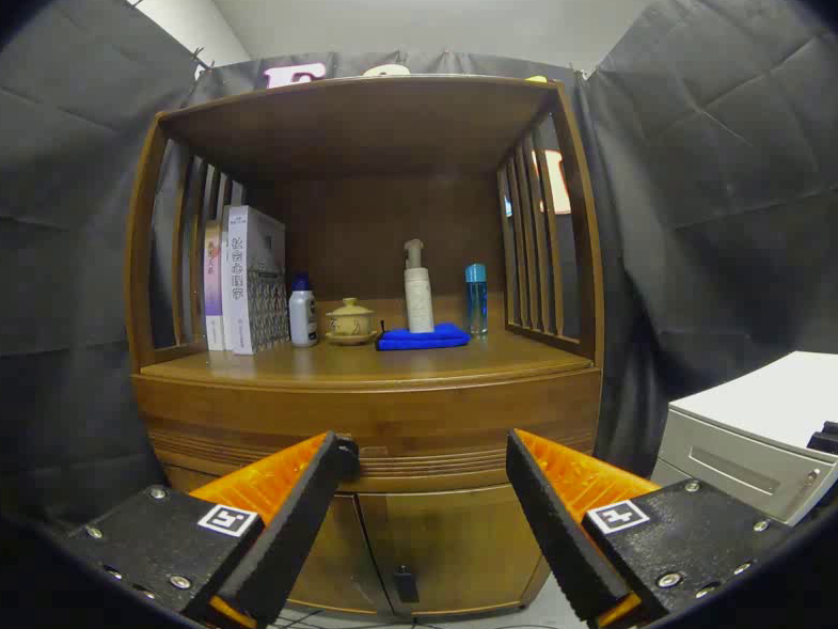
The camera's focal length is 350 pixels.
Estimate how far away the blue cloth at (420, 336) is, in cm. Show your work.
Real span ≈ 13.1 cm
Edges: (378, 340), (467, 333)
Span in the image = √((467 − 378)² + (340 − 333)²) = 89 px
Depth = focal length × real span / span in the image = 350 × 13.1 / 89 = 51.5 cm
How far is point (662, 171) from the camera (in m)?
0.912
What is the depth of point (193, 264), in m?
0.462
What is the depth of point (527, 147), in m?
0.485
